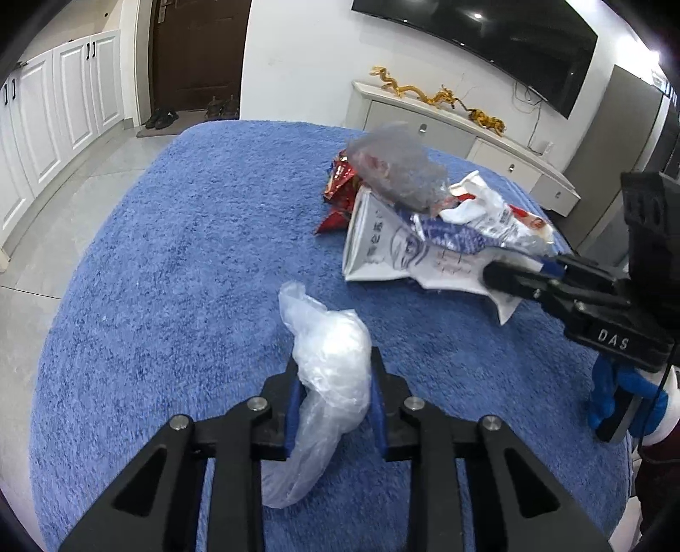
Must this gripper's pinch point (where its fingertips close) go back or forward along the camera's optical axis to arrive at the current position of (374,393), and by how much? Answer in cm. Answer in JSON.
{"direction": "back", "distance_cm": 4.5}

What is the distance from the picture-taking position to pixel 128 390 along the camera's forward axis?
97mm

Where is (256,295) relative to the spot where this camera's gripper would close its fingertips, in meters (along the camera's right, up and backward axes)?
(-0.047, 0.029, -0.020)

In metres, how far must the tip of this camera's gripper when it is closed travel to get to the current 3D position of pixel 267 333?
0.039

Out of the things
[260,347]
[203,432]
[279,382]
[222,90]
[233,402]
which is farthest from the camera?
[222,90]

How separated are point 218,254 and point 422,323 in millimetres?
142

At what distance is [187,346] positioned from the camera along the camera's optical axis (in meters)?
0.121

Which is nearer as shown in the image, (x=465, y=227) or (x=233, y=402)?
(x=233, y=402)

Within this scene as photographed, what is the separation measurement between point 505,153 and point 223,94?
77.91 inches

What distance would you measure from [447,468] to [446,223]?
0.127 meters

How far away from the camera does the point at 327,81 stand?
1059 mm

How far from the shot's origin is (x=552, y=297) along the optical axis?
0.352 ft

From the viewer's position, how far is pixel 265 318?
142mm

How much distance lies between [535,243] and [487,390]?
11.2 cm

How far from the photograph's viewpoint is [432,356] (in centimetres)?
14.8

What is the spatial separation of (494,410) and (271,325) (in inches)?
5.83

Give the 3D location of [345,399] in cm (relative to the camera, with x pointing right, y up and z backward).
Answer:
(0.3, -4.0, -8.5)

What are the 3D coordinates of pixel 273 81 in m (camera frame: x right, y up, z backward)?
(-0.336, 1.077, -1.036)

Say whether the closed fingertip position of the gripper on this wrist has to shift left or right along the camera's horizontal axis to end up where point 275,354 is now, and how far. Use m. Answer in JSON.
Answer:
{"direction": "left", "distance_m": 0.032}

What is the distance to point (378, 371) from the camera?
0.094m

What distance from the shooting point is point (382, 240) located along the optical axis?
14.6cm

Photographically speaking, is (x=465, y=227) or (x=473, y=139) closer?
(x=465, y=227)

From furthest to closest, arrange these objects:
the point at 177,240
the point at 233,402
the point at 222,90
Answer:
the point at 222,90 > the point at 177,240 > the point at 233,402

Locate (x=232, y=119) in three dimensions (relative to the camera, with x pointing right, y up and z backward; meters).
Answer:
(-0.646, 1.032, -1.281)

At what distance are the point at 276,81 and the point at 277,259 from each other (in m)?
1.398

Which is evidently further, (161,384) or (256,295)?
(256,295)

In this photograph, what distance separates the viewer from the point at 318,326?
0.102m
